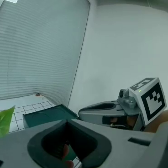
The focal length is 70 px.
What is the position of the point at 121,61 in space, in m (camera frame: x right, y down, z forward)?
(0.477, -0.271, 0.838)

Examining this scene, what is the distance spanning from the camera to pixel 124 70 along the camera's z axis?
830mm

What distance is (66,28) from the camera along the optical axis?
646 mm

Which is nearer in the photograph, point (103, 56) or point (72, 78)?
point (103, 56)

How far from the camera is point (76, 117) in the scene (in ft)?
1.115

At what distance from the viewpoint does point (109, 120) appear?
0.127 m

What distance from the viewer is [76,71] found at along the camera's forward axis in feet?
3.490

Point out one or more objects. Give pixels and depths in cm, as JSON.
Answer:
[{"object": "box", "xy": [46, 117], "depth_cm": 26.6}]

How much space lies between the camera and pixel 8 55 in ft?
0.870

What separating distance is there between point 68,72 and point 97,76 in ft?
1.276

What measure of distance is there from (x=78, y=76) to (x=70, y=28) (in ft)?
2.198

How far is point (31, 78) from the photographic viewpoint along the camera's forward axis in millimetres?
479

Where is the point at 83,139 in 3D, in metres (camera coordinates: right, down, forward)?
(0.003, 0.061, 0.066)

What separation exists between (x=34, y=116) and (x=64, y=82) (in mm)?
677

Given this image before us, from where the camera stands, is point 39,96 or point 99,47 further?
point 99,47

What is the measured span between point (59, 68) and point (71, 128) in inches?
29.31

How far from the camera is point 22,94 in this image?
0.429 m

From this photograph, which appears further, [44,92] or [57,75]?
[57,75]
